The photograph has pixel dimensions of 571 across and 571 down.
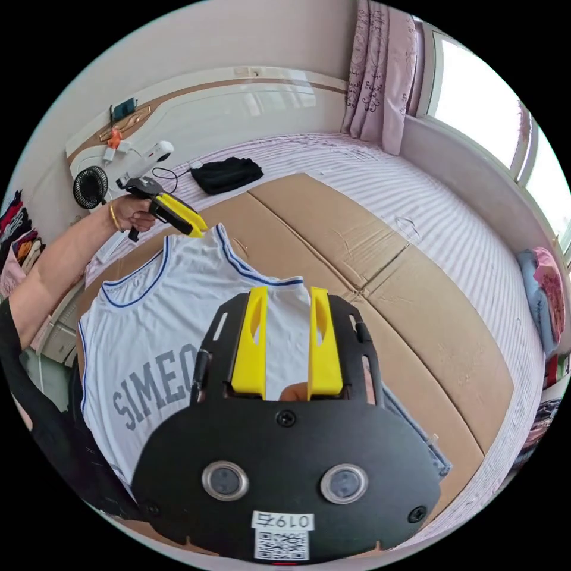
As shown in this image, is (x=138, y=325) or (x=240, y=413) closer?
(x=240, y=413)

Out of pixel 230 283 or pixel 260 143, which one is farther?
pixel 260 143

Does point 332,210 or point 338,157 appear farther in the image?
point 338,157

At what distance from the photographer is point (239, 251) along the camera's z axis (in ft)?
1.442

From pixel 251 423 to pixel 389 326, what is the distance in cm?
38.2

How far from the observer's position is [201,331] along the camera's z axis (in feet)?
1.056

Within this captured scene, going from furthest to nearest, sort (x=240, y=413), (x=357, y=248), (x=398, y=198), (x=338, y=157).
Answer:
(x=338, y=157), (x=398, y=198), (x=357, y=248), (x=240, y=413)

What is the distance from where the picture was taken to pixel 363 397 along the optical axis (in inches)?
2.13

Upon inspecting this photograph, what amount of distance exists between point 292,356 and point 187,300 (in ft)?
0.893

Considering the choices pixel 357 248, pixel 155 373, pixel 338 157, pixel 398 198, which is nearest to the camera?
pixel 155 373

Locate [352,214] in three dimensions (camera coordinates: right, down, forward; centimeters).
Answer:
(23.2, -25.8, 51.8)

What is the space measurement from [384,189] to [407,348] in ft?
2.556

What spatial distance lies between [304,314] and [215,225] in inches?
15.80

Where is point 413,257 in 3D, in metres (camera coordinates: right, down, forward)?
(0.400, -0.099, 0.426)

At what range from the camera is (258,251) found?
1.435 feet

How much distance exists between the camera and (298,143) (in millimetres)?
957

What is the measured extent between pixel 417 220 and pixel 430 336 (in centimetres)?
54.5

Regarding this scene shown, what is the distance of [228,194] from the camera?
61.3 centimetres

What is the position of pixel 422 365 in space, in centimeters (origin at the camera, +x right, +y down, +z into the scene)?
(30.9, 17.2, 27.8)

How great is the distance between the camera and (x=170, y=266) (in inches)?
15.67

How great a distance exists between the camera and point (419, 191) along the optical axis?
724 millimetres

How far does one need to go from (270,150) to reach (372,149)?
927 mm

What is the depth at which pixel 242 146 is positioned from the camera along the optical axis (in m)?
0.873
